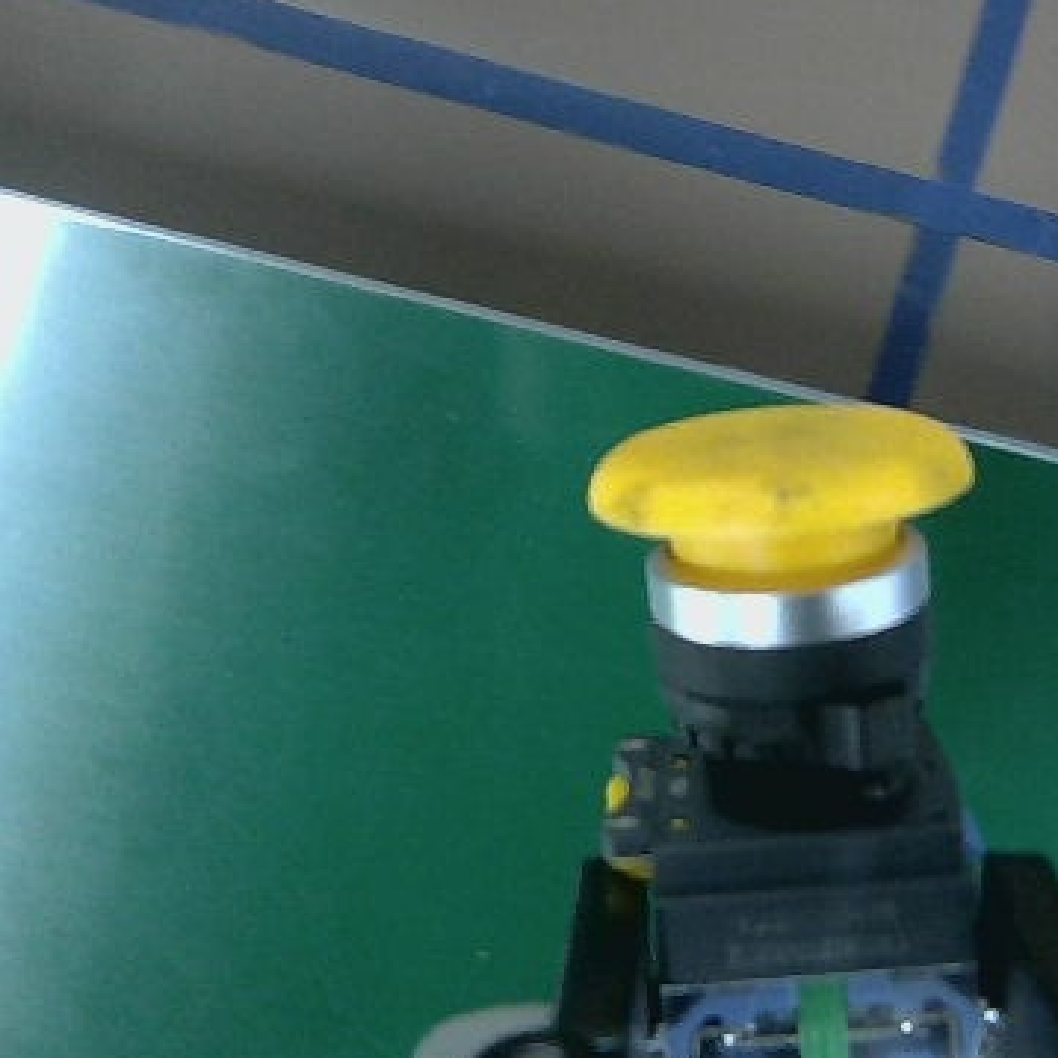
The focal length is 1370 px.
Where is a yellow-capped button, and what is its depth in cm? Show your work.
Pixel: (769, 497)
Edges: (589, 497), (956, 497)
Span in pixels = 956 - 589 = 367 px
Actual span ~ 4.0 cm
Depth = focal length * actual span / span in pixels = 1370 * 4.0 / 367 = 14.9 cm
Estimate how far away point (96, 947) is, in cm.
23.2
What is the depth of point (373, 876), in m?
0.23
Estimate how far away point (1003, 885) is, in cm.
14.7
